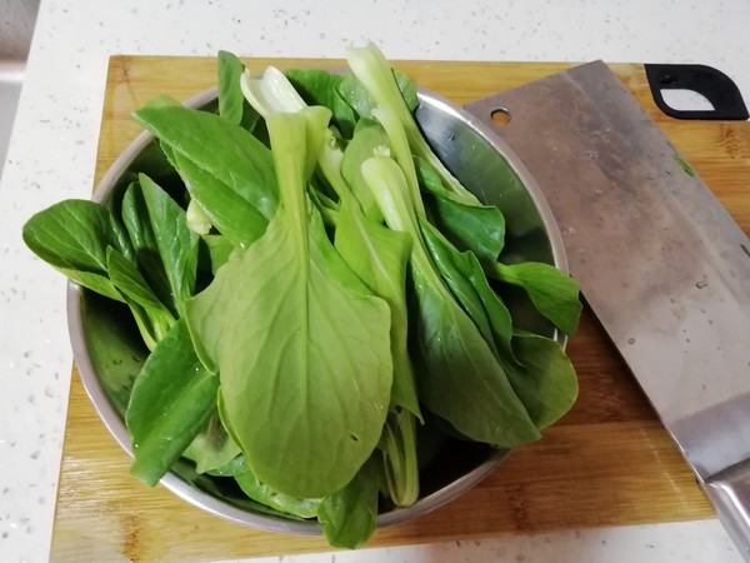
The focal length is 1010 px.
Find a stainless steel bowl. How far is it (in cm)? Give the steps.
Location: (454, 457)
Edge pixels: (94, 404), (551, 217)
Size in pixels = √((551 - 94)² + (404 - 217)²) = 494 px
Physical size ≈ 24.7 cm
Depth = focal length × physical size / size in pixels = 1010 × 24.7 / 494 = 50.5 cm
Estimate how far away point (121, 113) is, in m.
0.639
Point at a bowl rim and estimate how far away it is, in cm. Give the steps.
Location: (265, 518)
Edge pixels: (115, 436), (550, 210)
Size in pixels = √((550 - 115)² + (436 - 210)²) = 490 px
Physical size ≈ 22.1 cm
Depth = focal length × physical size / size in pixels = 1010 × 22.1 / 490 = 45.6 cm
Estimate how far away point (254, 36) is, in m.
0.725
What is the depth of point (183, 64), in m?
0.666
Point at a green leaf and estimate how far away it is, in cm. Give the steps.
Location: (296, 343)
Edge pixels: (270, 118), (315, 497)
Size in pixels = √((315 - 270)² + (497 - 118)²) = 382 px
Physical size ≈ 15.5 cm
Depth = focal length × physical size / size in pixels = 1010 × 15.5 / 382 = 41.0 cm
